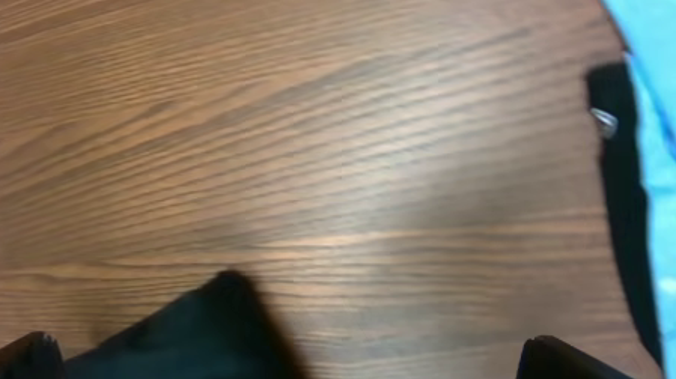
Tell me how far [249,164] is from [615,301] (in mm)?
254

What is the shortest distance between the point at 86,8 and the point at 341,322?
323 millimetres

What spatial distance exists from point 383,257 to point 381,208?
3.4 cm

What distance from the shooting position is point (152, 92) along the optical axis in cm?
37.2

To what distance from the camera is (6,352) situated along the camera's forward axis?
76 millimetres

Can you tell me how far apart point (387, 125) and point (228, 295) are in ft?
0.568

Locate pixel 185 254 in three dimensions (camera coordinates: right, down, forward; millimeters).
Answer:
(-119, 51, 373)

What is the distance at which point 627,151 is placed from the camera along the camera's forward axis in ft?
0.998

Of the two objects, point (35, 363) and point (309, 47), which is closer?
point (35, 363)

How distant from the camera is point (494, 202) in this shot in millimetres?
327

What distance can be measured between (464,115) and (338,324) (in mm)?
168

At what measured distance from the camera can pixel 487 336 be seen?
1.091 feet

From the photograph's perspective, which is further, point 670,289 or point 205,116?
point 205,116

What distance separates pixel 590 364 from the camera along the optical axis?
3.22 inches

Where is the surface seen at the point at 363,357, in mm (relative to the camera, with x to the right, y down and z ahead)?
(17, 118, 350)

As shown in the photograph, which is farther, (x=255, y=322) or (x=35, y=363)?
(x=255, y=322)

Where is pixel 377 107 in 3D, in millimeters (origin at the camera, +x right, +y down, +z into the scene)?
(26, -56, 339)

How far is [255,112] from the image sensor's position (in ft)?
1.169

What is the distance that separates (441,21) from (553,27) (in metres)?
0.067

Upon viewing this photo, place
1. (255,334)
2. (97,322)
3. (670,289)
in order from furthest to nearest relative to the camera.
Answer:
(97,322), (255,334), (670,289)

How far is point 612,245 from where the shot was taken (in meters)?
0.315

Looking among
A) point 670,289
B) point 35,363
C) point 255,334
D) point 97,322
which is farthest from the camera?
point 97,322

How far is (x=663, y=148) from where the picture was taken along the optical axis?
0.299 meters
